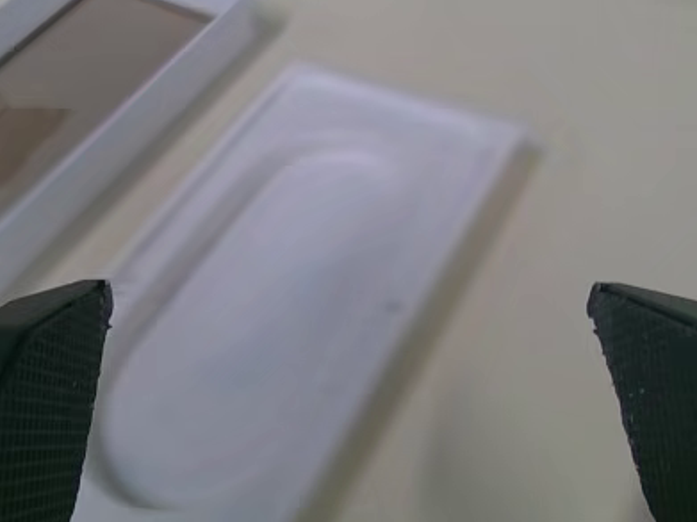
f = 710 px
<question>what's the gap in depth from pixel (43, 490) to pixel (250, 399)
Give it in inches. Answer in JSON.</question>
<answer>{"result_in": 3.9}</answer>
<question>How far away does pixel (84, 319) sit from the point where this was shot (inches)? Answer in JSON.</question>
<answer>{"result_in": 3.5}</answer>
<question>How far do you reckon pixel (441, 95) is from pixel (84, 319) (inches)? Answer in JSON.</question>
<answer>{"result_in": 6.3}</answer>
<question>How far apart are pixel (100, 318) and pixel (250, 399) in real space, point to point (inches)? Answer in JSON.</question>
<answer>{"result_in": 3.2}</answer>
